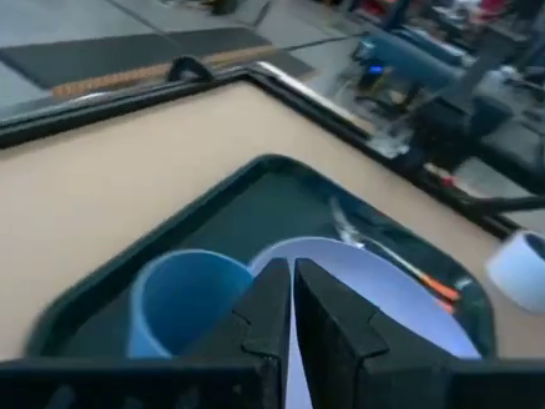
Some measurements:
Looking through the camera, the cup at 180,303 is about 0.254 m away.
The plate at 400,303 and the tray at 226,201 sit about 0.229 m from each other.
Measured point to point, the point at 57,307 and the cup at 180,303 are 0.094 m apart.
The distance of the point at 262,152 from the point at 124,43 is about 2.248 m.
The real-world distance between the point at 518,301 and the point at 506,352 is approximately 0.124 m.
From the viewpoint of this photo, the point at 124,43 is 2.463 m away.
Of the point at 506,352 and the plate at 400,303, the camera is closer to the plate at 400,303.
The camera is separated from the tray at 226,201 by 0.490 m.
